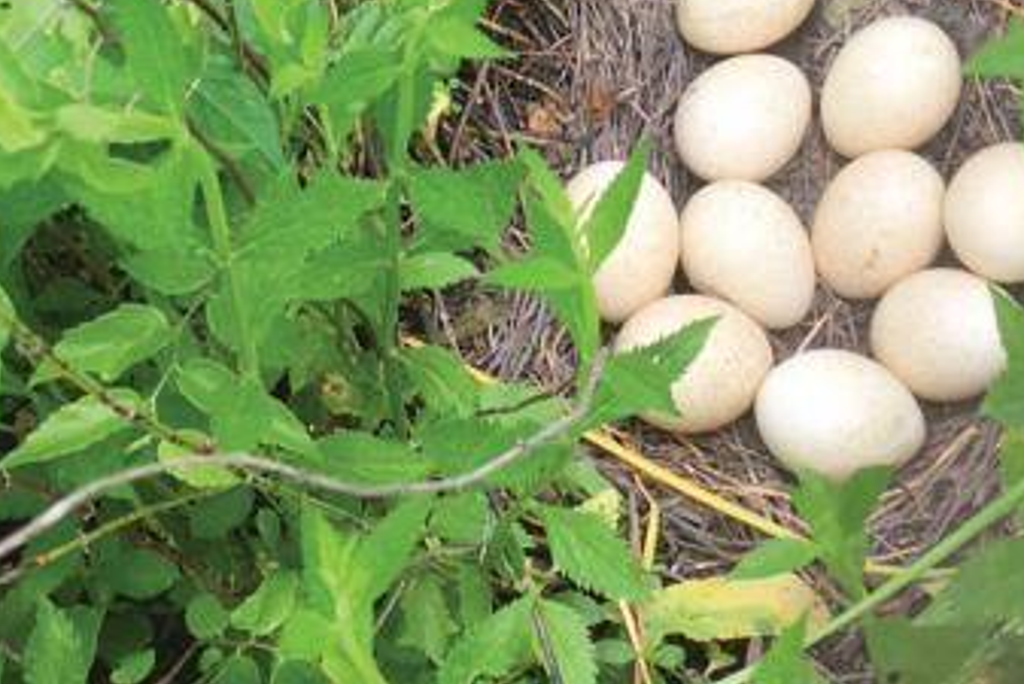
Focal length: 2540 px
### gripper aperture needed for the cream-colored egg at pixel x=837, y=414?
a. 3.2 cm b. 4.6 cm
b. 4.6 cm

